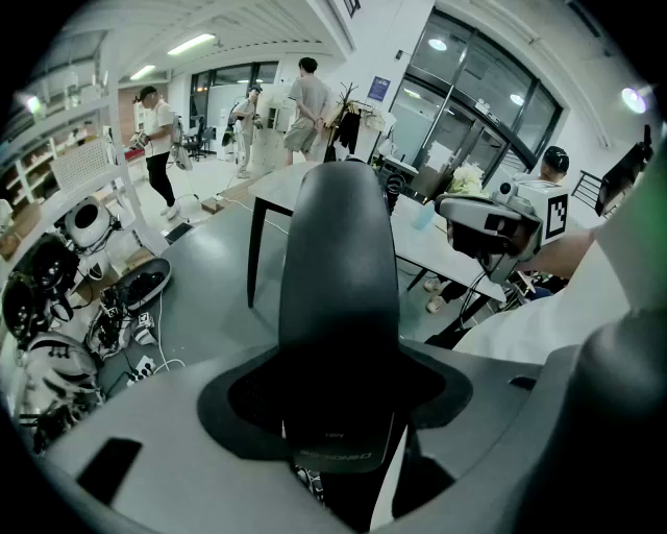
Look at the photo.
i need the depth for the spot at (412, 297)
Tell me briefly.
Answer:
1.38 m.
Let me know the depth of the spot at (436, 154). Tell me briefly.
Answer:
Estimated at 2.64 m.
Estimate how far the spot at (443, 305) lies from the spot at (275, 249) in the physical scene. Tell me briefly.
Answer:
Straight line: 1.72 m.
